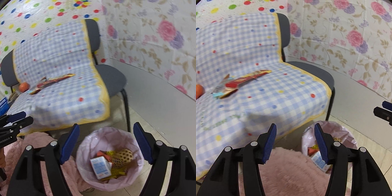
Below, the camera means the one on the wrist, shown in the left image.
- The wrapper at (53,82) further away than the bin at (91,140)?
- Yes
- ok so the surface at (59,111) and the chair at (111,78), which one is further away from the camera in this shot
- The chair at (111,78)
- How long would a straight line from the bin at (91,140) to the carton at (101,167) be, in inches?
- 5.4 in
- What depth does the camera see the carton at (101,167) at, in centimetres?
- 32.6 cm
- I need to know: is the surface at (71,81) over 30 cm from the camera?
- Yes
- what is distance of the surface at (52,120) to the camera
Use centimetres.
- 29.4 cm
